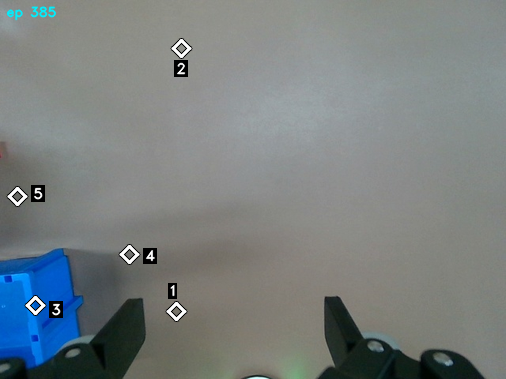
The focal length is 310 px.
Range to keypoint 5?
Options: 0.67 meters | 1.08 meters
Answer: 0.67 meters
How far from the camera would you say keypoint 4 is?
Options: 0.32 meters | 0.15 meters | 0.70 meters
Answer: 0.70 meters
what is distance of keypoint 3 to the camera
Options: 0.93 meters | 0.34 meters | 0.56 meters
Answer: 0.56 meters
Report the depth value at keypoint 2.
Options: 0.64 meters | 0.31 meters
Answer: 0.64 meters
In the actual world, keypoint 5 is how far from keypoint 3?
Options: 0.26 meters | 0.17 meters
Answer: 0.26 meters
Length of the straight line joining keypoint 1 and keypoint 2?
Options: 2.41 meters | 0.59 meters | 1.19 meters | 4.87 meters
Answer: 0.59 meters
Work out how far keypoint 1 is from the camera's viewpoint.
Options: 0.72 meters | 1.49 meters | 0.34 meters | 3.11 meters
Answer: 0.72 meters
